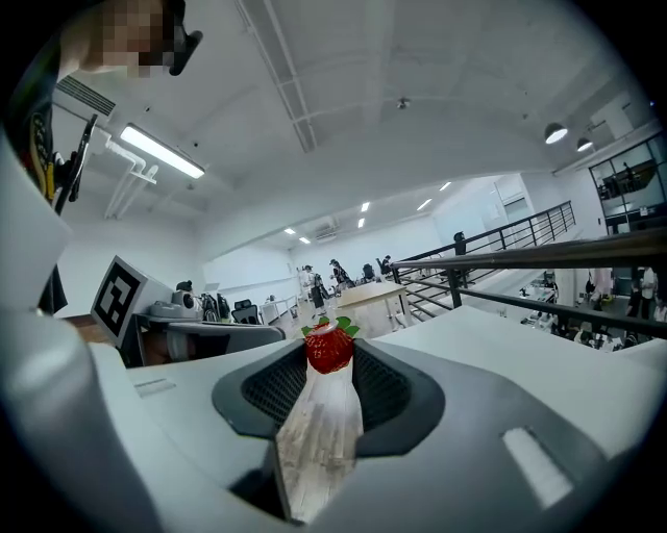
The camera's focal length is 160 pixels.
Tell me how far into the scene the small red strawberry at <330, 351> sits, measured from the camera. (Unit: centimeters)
Around 9.2 centimeters
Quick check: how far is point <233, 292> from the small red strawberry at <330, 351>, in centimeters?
Around 447.7 centimeters
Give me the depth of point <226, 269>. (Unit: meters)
Around 3.543 meters
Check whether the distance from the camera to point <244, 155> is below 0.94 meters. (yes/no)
No
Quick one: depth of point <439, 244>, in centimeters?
Around 527.1 centimeters
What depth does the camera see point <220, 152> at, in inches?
Around 73.3 inches
